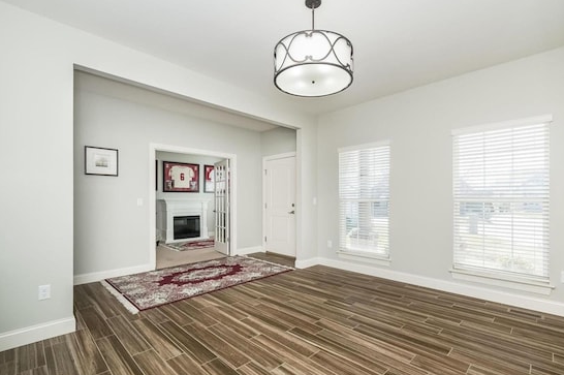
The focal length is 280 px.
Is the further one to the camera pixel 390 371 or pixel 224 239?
pixel 224 239

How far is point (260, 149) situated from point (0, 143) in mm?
4501

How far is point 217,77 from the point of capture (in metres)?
3.72

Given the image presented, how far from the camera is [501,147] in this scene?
3.16 meters

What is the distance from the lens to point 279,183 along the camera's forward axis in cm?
603

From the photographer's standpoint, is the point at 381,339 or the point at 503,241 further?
the point at 503,241

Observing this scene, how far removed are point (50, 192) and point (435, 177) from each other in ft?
13.8

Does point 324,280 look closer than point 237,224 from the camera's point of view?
Yes

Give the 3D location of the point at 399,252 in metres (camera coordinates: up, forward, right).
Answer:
(-0.94, 4.04, 1.70)

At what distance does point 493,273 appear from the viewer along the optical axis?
10.4ft

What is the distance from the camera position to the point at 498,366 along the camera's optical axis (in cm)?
197

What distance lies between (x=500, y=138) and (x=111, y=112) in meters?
5.33

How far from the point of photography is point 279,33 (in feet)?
8.93

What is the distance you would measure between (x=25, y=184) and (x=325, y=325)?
287cm

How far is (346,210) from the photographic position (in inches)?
188

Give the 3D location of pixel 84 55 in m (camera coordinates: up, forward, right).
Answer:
(1.24, 2.78, -1.85)

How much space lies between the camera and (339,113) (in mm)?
4914

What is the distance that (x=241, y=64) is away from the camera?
3346mm

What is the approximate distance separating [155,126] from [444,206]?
4643 mm

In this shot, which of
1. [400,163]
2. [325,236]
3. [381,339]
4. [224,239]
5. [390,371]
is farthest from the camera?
[224,239]

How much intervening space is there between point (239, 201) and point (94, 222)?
2.52m

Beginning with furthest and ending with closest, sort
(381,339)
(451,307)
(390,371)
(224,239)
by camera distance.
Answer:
(224,239) > (451,307) > (381,339) > (390,371)

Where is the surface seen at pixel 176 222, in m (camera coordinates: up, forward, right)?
(-0.96, 7.91, -2.87)
